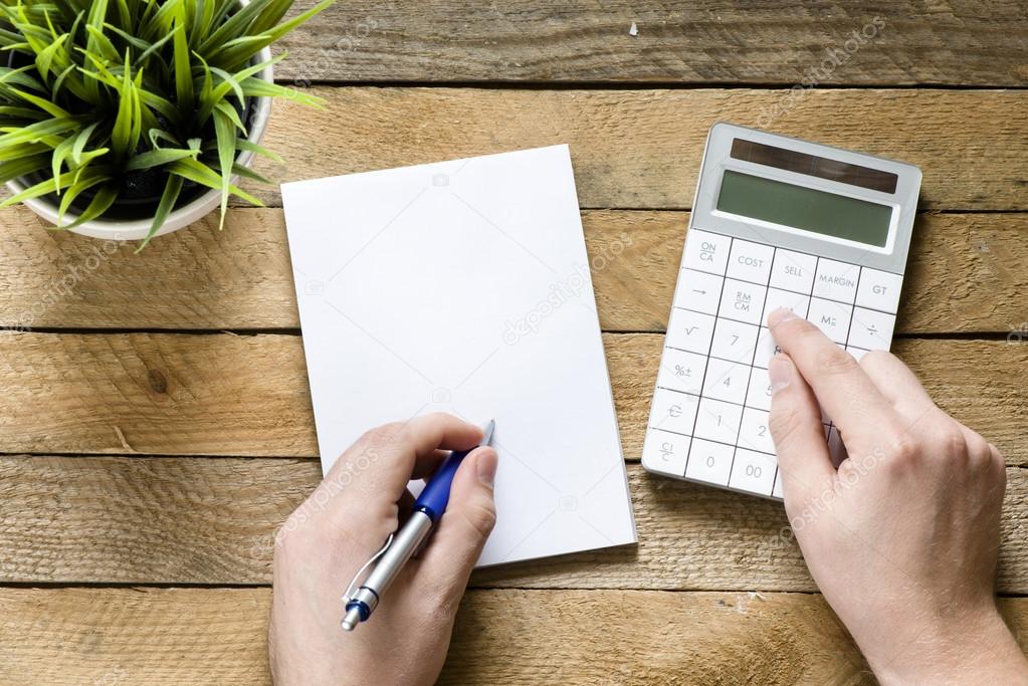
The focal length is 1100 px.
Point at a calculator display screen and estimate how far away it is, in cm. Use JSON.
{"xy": [804, 209], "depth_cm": 58.4}
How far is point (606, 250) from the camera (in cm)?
59.6
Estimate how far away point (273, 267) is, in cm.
58.6
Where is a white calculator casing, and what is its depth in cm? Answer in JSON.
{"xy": [748, 292], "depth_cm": 58.0}
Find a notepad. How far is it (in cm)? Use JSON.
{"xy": [467, 330], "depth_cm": 58.4}
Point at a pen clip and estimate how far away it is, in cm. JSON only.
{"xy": [361, 569], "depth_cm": 52.5}
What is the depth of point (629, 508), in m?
0.58
